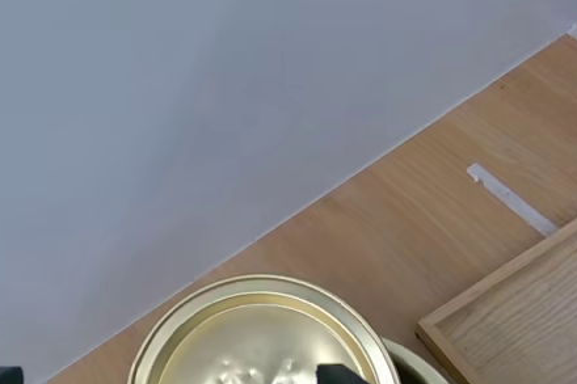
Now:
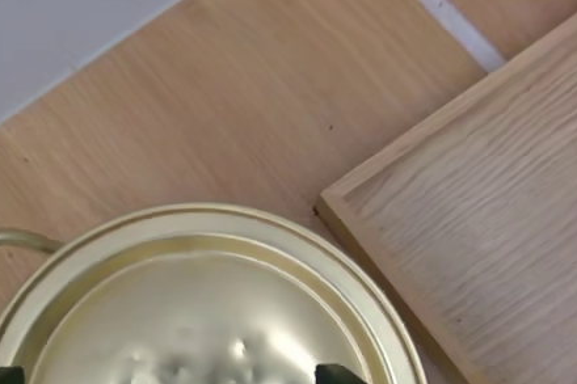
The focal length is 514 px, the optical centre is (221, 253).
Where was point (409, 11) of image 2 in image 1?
[484, 198]
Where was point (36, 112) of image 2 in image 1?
[226, 268]
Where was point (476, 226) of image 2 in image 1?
[542, 348]
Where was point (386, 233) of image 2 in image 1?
[469, 352]
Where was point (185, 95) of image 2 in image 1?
[324, 257]
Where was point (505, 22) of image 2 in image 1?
[559, 204]
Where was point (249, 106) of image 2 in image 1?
[369, 264]
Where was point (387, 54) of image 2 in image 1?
[468, 228]
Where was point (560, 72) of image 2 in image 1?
out of view
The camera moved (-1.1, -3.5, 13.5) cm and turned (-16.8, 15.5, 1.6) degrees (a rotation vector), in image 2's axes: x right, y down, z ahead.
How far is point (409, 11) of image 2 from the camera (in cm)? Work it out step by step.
Match in image 1: (484, 198)
Lens distortion: small
With the camera's turn undone = (484, 198) rotated by (16.8, -15.5, -1.6) degrees = (335, 43)
Disparity in x = 335 - 409 = -74 px
Pixels from centre = 335 - 221 = 114 px
Depth = (focal length × move right - pixels from centre × move ahead) / disparity = (514 × (-1.1) - 114 × 13.5) / (-74) = (-565.4 - 1539) / (-74) = -2104.4 / (-74) = 28.4 cm
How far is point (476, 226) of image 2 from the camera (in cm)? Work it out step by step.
Match in image 1: (542, 348)
Lens distortion: small
With the camera's turn undone = (542, 348) rotated by (16.8, -15.5, -1.6) degrees = (371, 187)
Disparity in x = 371 - 476 = -105 px
Pixels from centre = 371 - 221 = 150 px
Depth = (focal length × move right - pixels from centre × move ahead) / disparity = (514 × (-1.1) - 150 × 13.5) / (-105) = (-565.4 - 2025) / (-105) = -2590.4 / (-105) = 24.7 cm
